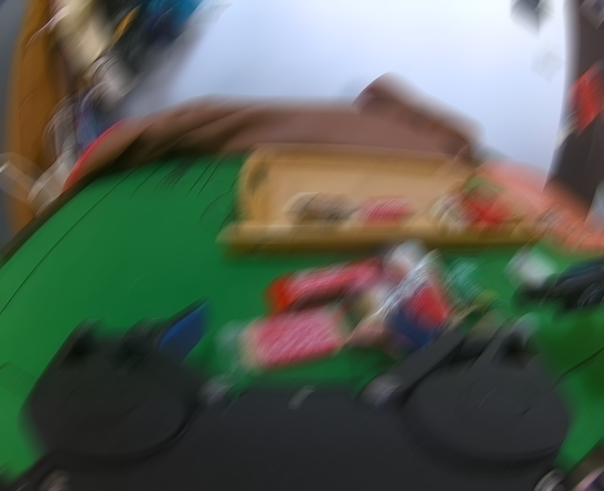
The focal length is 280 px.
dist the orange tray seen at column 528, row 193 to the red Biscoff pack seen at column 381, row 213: 45 cm
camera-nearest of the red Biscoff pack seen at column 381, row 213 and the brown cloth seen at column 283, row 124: the red Biscoff pack
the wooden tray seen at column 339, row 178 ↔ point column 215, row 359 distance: 31 cm
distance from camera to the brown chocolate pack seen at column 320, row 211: 26 cm
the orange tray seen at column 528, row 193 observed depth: 46 cm
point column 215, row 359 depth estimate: 16 cm
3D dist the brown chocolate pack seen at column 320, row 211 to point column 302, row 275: 8 cm
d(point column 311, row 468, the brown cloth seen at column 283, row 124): 51 cm
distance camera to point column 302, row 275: 21 cm
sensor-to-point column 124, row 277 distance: 21 cm
